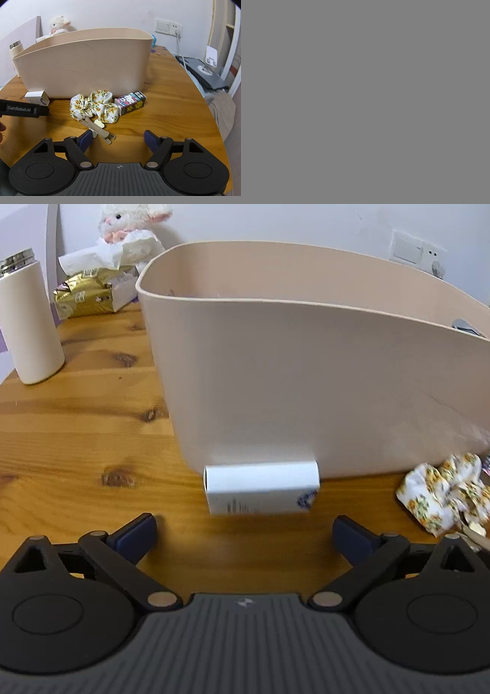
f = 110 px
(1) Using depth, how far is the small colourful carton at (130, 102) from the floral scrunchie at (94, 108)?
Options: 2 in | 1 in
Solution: 2 in
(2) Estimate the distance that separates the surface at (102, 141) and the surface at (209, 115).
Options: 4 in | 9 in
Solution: 9 in
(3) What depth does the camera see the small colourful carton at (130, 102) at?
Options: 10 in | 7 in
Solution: 7 in
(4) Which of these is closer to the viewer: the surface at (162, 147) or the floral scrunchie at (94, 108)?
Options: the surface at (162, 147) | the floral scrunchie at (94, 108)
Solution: the surface at (162, 147)
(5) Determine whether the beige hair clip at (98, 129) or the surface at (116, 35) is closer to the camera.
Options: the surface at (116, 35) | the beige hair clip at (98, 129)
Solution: the beige hair clip at (98, 129)
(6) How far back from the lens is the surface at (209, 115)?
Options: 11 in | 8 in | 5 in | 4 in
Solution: 8 in
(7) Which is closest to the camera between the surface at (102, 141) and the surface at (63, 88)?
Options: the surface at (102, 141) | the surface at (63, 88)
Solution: the surface at (102, 141)
